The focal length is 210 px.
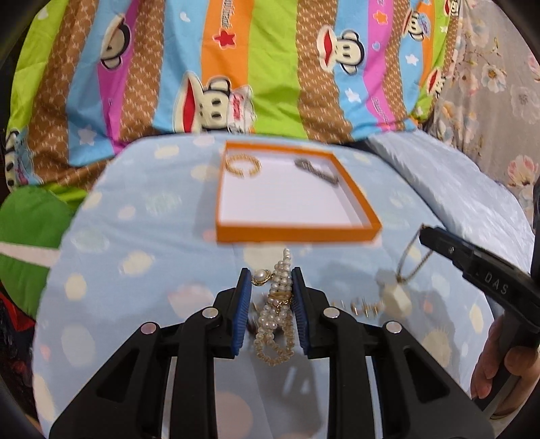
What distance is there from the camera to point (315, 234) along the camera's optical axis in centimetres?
23.4

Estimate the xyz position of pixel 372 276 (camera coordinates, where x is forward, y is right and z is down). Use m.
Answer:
(0.224, 0.124, 0.069)

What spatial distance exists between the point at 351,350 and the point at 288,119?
1.910ft

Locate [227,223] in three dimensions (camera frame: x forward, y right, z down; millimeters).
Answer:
(208, -43, 4)

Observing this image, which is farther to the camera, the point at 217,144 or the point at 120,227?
the point at 217,144

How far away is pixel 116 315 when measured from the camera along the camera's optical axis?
144 mm

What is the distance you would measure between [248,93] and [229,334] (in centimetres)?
55.7

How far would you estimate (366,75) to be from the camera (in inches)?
22.47

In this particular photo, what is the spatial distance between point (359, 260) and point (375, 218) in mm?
64

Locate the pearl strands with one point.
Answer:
(275, 314)

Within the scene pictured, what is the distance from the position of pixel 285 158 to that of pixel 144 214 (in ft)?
0.874

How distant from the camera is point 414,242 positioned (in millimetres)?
281

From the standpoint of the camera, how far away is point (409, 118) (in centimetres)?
72.2

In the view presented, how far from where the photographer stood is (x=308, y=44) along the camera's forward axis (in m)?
0.472

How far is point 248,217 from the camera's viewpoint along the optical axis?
0.263 m

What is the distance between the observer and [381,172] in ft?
1.451

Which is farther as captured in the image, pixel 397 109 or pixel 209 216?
pixel 397 109

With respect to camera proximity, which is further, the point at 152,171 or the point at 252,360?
the point at 152,171
